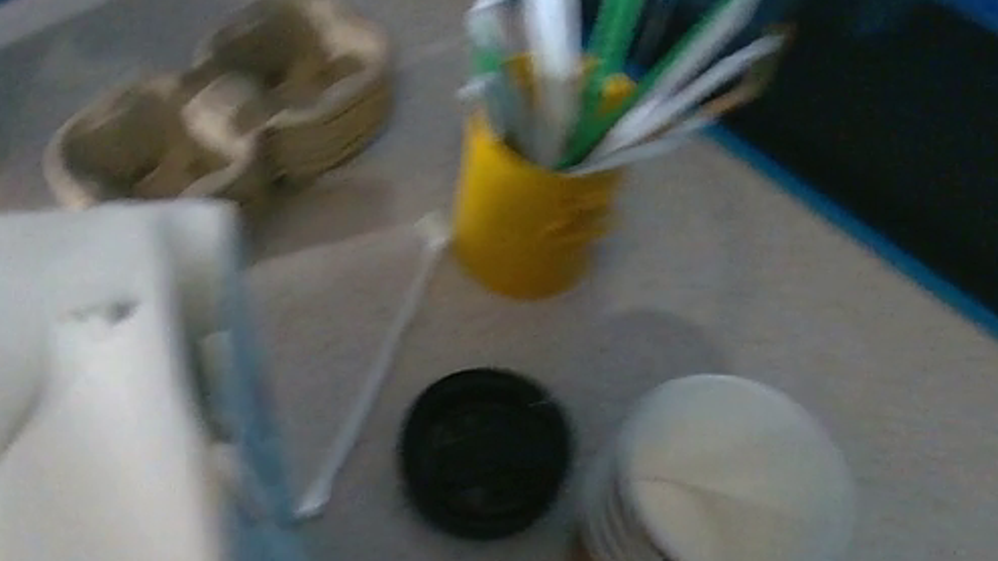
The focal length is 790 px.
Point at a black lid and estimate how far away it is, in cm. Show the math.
Pixel: (483, 438)
Endpoints: (401, 455), (570, 455)
Apparent size = 570 - 401 = 169 px
Actual size ≈ 8.7 cm
Depth = focal length · actual size / apparent size = 790 · 8.7 / 169 = 40.7 cm
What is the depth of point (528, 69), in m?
0.45
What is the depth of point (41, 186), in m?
0.53
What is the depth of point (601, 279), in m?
0.52
